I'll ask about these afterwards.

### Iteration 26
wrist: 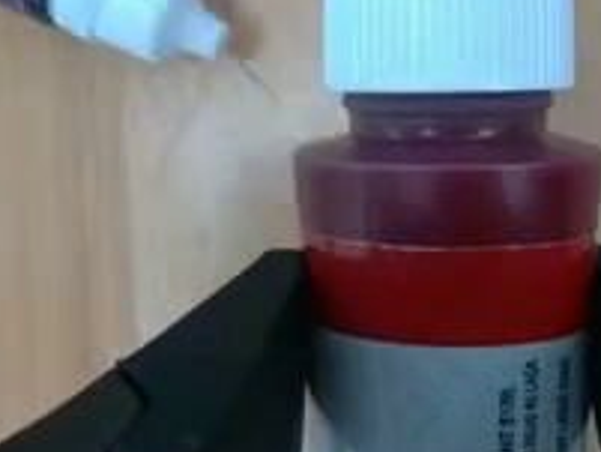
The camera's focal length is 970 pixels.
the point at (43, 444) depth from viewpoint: 6.6 centimetres

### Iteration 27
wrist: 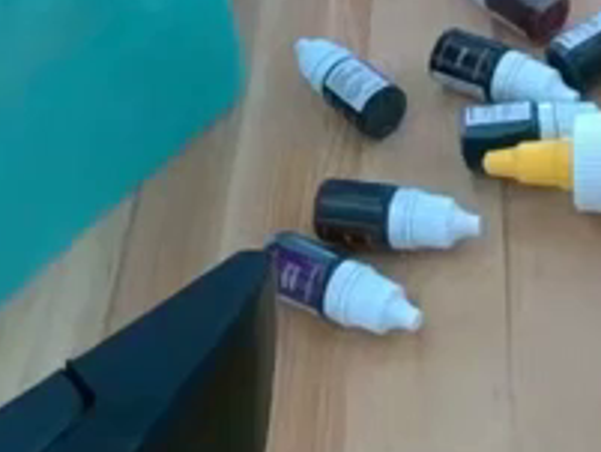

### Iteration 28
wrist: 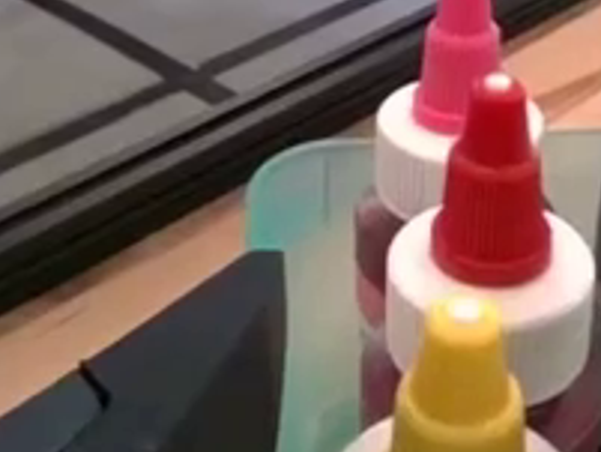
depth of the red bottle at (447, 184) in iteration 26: 9.0 centimetres

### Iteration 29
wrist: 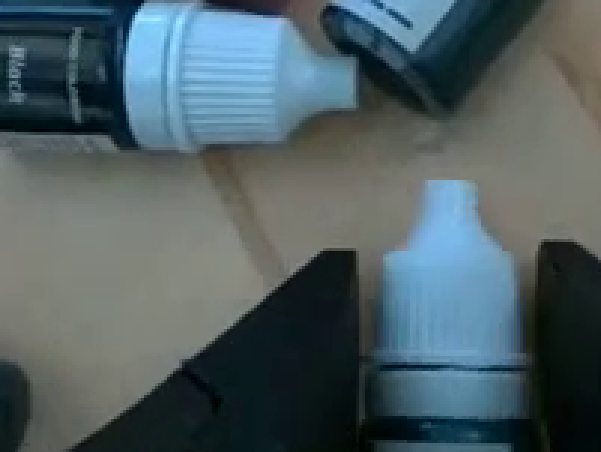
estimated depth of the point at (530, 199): 11.2 centimetres
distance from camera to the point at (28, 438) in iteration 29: 12.1 centimetres
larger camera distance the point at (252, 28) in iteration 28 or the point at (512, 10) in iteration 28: The point at (252, 28) in iteration 28
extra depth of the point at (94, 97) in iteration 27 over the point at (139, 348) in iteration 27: 21.5 centimetres
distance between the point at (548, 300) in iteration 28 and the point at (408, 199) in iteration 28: 3.9 centimetres
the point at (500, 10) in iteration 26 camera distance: 9.1 centimetres
